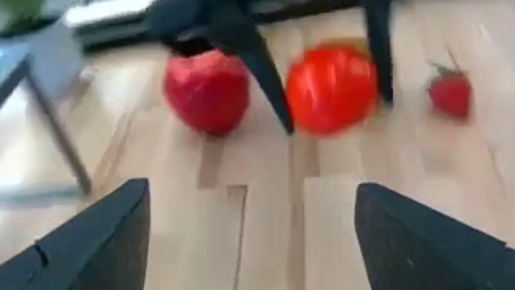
Is the fruit at 205,76 to your left, gripper-wise?
1. No
2. Yes
2.
Estimate the distance from the camera to the fruit at 205,76.
1. 9 inches
2. 17 inches
3. 5 inches
2.
